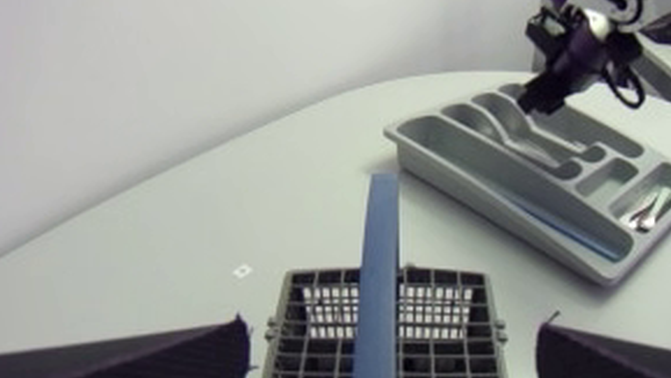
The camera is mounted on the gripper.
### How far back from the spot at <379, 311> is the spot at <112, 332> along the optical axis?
280 millimeters

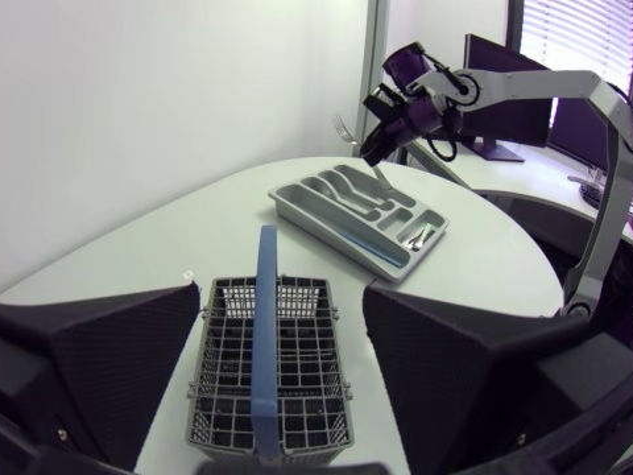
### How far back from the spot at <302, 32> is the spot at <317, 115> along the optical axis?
274 millimeters

